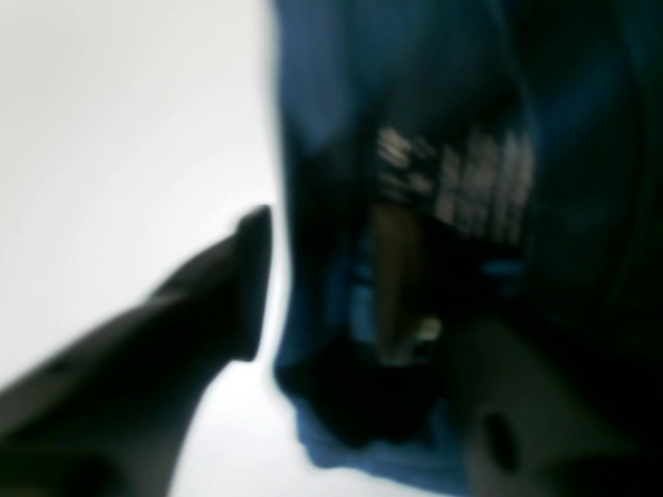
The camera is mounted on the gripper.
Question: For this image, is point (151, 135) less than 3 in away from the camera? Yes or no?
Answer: No.

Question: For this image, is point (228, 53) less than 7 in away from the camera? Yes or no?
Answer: Yes.

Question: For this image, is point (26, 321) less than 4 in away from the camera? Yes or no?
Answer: No.

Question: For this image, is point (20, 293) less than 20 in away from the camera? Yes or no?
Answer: Yes.

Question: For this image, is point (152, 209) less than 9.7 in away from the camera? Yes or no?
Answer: Yes.

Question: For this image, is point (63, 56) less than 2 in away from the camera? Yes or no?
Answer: No.

